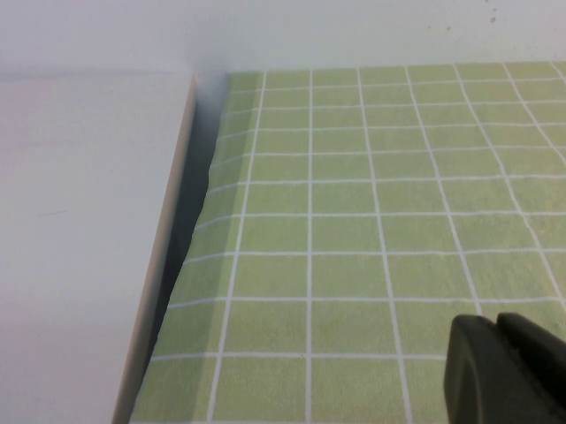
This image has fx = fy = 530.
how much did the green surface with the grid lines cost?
i can't tell its price from a photo.
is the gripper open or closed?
i can't say for sure, since only a dark bit of it shows at the edge of the photo.
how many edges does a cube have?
twelve edges
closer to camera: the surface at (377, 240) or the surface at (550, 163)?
the surface at (377, 240)
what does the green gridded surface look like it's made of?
ceramic tile, by the look of it
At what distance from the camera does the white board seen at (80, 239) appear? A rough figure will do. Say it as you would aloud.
three hundred seventy-seven millimetres
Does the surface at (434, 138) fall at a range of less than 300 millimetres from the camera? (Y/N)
N
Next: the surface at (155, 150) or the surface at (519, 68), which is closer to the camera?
the surface at (155, 150)
